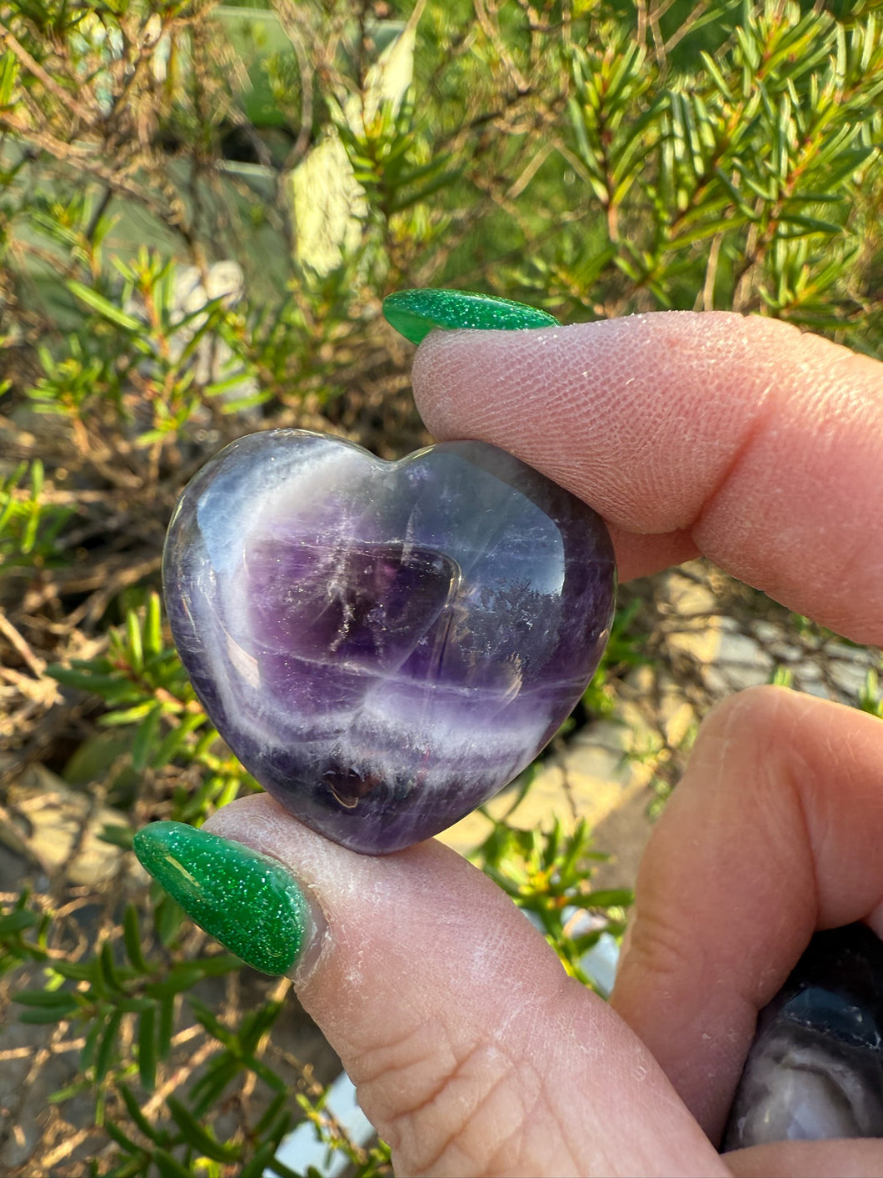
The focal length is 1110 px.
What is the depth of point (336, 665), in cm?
9.7
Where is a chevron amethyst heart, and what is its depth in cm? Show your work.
Pixel: (385, 624)
Opposite edges: (162, 575), (597, 664)
Apparent size = √((597 − 162)² + (664 − 575)²) = 444 px
True size ≈ 3.9 cm
Depth = focal length × true size / apparent size = 1110 × 3.9 / 444 = 9.8 cm
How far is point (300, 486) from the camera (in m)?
0.10
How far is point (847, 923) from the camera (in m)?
0.12
